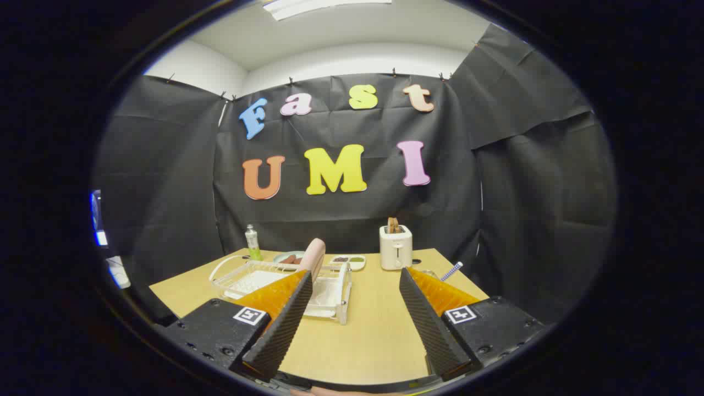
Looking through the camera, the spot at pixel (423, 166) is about 0.992 meters away.
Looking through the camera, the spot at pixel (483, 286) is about 0.793 meters away.
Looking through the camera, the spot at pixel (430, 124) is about 0.979 meters away.
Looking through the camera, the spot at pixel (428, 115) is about 0.994 meters away.
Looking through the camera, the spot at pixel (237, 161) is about 0.990 meters away.
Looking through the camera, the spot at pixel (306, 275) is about 0.134 meters away.
